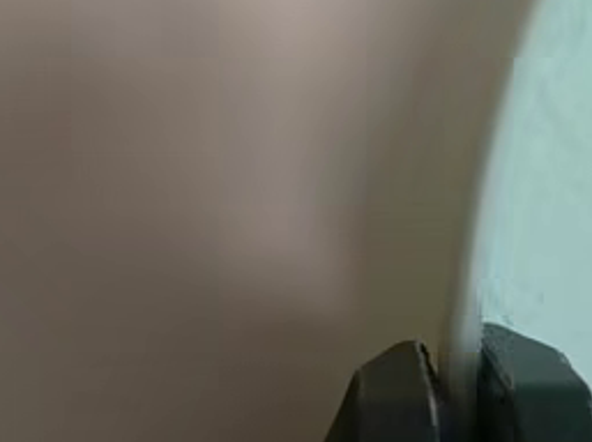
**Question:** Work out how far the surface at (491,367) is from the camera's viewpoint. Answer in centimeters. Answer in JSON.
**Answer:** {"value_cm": 8.1}

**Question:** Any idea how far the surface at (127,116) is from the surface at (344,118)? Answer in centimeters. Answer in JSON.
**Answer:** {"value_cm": 2.9}

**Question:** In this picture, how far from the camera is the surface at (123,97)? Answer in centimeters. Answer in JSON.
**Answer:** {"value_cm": 10.9}

